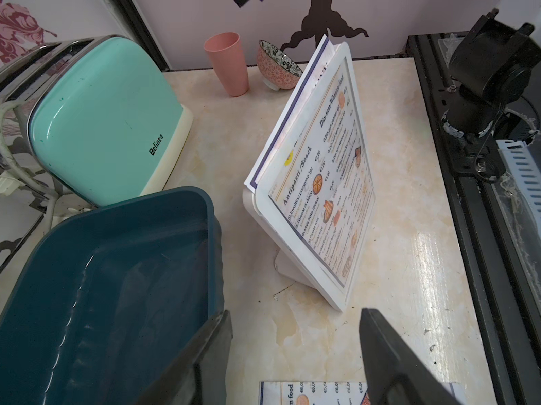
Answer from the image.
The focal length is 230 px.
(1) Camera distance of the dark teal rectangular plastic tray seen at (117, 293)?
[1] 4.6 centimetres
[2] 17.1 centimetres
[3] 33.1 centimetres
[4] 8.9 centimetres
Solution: 3
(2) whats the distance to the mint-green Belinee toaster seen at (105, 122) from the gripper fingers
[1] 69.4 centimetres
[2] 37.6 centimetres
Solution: 2
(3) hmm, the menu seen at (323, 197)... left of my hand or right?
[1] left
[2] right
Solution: 2
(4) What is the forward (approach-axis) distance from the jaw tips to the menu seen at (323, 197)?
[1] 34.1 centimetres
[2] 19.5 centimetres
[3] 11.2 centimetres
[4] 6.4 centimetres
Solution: 3
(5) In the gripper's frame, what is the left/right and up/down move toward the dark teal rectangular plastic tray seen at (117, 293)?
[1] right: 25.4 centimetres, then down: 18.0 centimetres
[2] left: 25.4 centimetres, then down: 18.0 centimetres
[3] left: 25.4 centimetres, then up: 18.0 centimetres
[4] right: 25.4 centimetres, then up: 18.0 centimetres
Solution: 2
